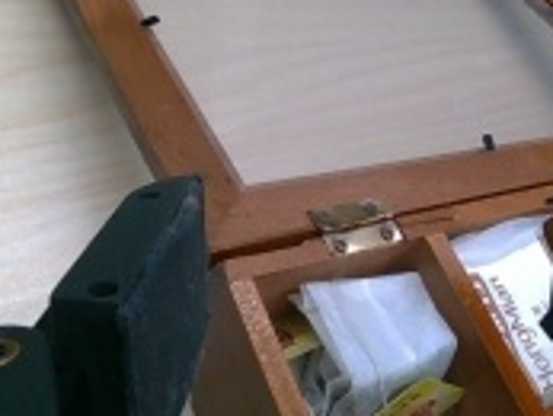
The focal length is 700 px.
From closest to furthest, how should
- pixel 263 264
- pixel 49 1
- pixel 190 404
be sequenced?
pixel 263 264 < pixel 190 404 < pixel 49 1

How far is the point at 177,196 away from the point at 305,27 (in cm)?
23.1

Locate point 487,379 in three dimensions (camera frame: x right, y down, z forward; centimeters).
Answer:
(5.5, 4.5, 17.9)

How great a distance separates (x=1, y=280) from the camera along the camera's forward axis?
0.655 ft

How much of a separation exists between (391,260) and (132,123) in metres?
0.084

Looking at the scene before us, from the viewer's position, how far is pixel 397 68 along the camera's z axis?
0.315 metres

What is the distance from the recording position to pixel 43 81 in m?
0.244

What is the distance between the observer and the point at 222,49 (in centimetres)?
28.3

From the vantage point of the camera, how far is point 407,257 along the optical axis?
0.195 meters

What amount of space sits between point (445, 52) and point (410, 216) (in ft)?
0.539

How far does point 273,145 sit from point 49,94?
8.0cm

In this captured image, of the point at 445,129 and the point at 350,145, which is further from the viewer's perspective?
the point at 445,129

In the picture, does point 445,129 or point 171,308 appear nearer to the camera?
point 171,308

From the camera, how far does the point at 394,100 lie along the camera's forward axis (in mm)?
301

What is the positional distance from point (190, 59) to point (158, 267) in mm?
202

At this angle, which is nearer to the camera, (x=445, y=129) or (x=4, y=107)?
(x=4, y=107)

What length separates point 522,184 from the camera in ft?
0.737

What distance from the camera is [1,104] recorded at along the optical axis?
0.232 meters

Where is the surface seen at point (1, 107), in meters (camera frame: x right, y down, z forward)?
(-0.089, -0.033, 0.232)

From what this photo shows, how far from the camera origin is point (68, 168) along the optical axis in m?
0.227

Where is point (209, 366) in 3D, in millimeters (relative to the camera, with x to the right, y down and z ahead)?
(-17, 40, 180)

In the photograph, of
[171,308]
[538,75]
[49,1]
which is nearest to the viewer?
[171,308]

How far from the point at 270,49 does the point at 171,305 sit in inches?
8.77
